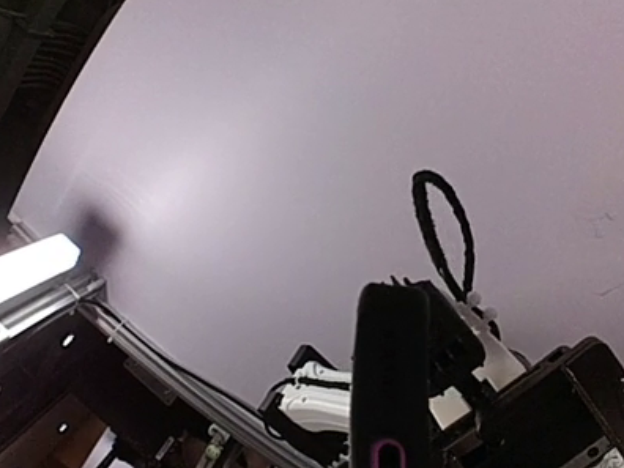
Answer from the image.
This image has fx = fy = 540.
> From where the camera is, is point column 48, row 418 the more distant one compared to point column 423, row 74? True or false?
true
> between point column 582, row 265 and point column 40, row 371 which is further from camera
point column 40, row 371
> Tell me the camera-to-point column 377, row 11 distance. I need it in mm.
649 mm
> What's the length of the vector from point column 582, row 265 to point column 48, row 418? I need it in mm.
5675 mm
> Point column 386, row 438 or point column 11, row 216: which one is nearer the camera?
point column 386, row 438
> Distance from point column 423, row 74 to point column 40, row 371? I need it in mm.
5428 mm
